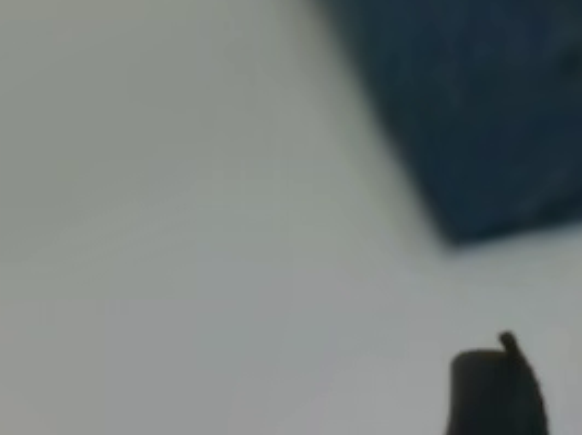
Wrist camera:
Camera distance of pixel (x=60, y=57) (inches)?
23.5 inches
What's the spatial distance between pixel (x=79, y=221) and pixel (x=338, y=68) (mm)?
132 millimeters
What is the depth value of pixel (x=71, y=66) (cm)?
59.6 centimeters
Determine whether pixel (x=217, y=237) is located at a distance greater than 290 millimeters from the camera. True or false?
True
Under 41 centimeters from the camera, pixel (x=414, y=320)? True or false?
False
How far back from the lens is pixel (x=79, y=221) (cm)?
57.5 centimeters
